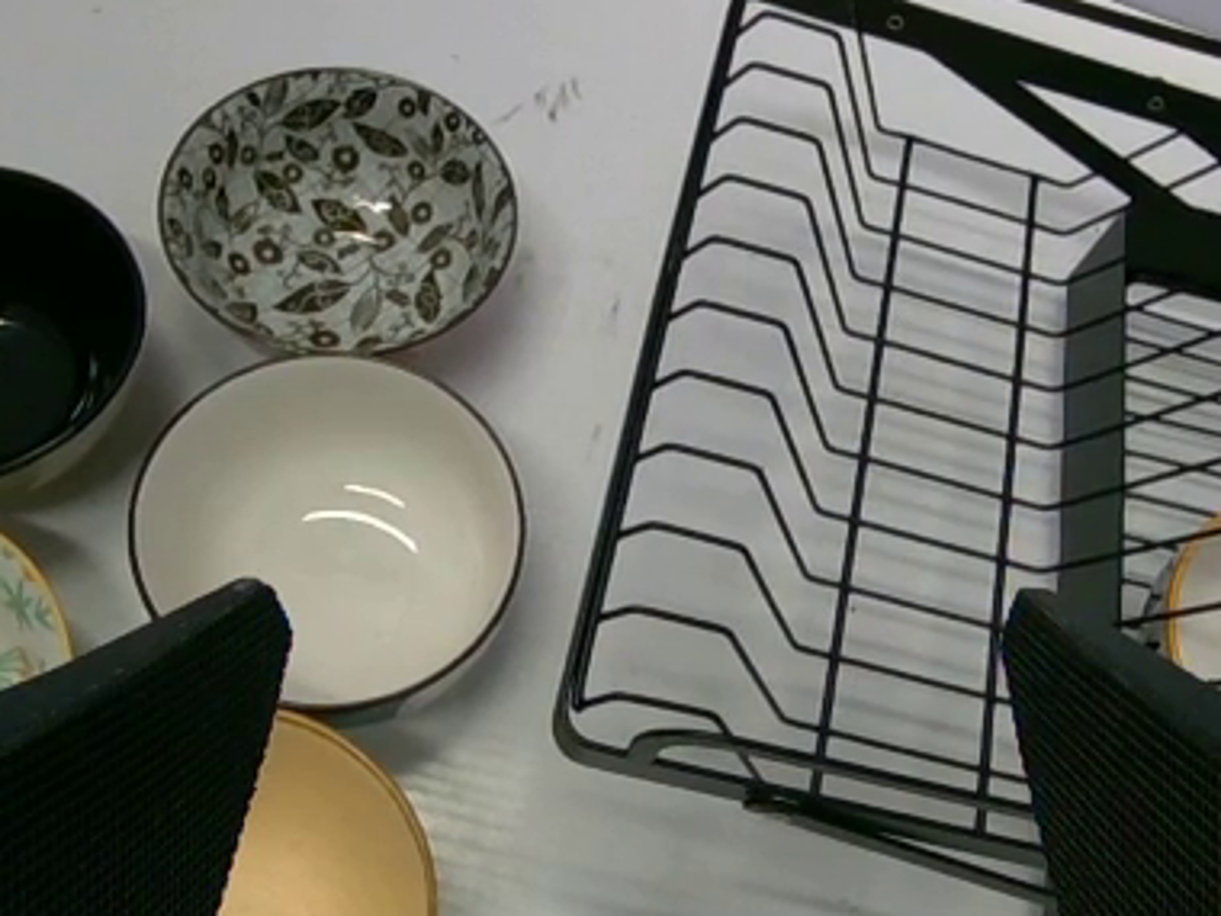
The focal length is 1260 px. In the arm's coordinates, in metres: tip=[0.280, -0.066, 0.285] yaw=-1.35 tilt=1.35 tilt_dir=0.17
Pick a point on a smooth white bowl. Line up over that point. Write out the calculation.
Smooth white bowl: pixel (342, 483)
Where the gripper would land: (476, 901)
Gap right in the picture ≈ -0.057 m
Gap up in the picture ≈ 0.128 m
Picture right, in the arm's axes = (cos(yaw), sin(yaw)) = (cos(-1.35), sin(-1.35)) = (0.219, -0.976)
Picture up, in the arm's axes = (-sin(yaw), cos(yaw)) = (0.976, 0.219)
Move = gap right × picture right + gap up × picture up = -0.057 × (0.219, -0.976) + 0.128 × (0.976, 0.219) = (0.112, 0.084) m
Goal = tip + move = (0.280, -0.066) + (0.112, 0.084) = (0.392, 0.018) m
Distance to move = √(0.112² + 0.084²) = 0.140 m
Lined up before moving (within 0.02 m)? 0.140 ≥ 0.02, so no
